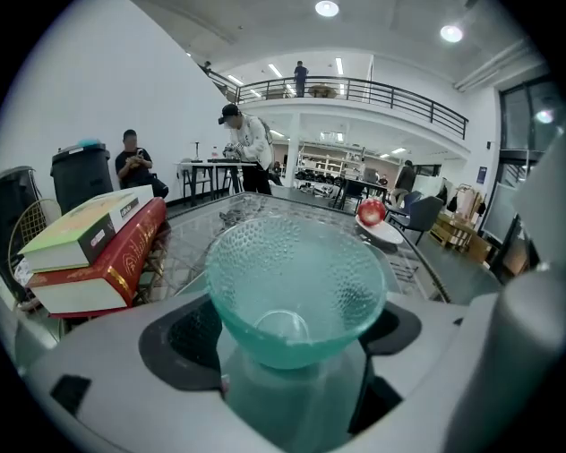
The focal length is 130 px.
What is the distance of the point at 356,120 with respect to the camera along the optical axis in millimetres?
2921

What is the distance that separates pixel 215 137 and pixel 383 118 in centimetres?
418.4

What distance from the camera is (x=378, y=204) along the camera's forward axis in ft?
1.072

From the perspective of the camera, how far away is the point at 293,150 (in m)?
3.707

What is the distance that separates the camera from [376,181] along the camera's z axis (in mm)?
1661

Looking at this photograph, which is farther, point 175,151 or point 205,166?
point 175,151

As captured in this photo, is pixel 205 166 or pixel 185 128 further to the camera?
pixel 185 128

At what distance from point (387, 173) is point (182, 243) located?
18.600ft

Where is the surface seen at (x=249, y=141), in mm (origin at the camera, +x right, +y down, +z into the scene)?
(-413, -1037, 1472)

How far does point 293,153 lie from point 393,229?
159.43 inches

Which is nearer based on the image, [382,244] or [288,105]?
[382,244]

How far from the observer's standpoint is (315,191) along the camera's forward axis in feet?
12.400

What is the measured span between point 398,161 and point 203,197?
5.897m

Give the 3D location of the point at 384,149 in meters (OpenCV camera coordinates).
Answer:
(3.286, -2.512, 3.399)

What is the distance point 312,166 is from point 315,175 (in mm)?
279

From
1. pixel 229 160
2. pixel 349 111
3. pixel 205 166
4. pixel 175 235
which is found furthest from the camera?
pixel 349 111

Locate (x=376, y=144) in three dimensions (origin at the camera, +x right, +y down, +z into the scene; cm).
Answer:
(298.0, -261.8, 340.1)

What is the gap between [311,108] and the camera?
10.002 feet

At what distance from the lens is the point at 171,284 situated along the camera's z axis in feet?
0.472

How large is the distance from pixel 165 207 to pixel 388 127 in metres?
4.801

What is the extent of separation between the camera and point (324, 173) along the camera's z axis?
386.8 centimetres

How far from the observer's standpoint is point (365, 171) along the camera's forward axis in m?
1.714

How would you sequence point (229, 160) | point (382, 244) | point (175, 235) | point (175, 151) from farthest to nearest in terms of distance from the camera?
point (175, 151) > point (229, 160) > point (382, 244) > point (175, 235)
